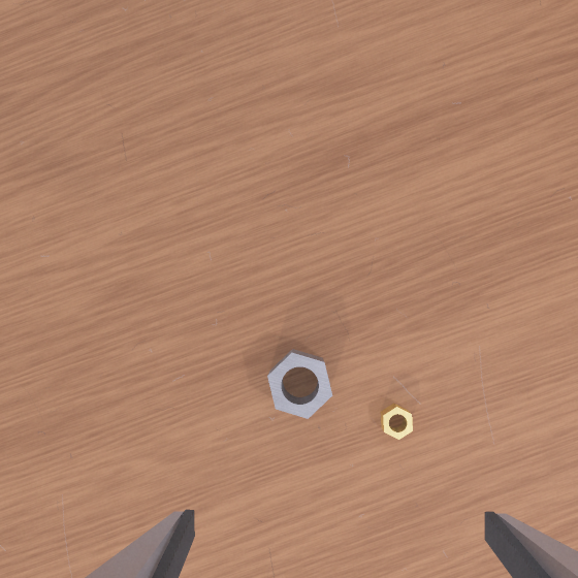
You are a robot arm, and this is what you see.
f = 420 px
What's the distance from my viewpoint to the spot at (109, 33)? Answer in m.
About 0.255 m
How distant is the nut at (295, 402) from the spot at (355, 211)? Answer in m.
About 0.115 m
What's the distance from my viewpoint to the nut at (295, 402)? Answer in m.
About 0.235 m
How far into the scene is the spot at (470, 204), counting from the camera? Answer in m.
About 0.246 m
